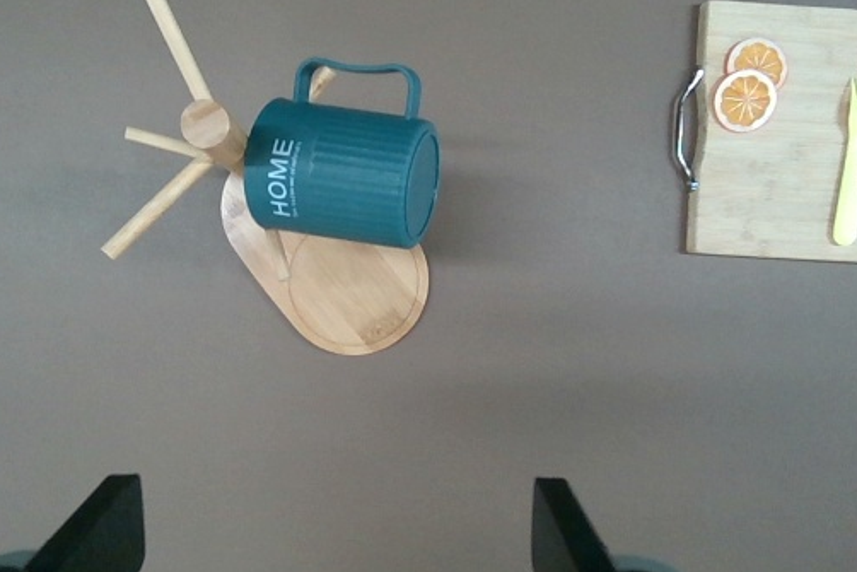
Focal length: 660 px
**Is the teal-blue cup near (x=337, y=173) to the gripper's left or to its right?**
The teal-blue cup near (x=337, y=173) lies to the gripper's left.

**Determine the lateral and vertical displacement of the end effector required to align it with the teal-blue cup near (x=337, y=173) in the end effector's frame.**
In the tool frame, pointing the fingers straight at the teal-blue cup near (x=337, y=173) calls for a shift of 13 millimetres to the left and 95 millimetres up.

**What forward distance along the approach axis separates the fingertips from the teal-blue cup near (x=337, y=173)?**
The along-axis distance from the fingertips to the teal-blue cup near (x=337, y=173) works out to 206 millimetres.

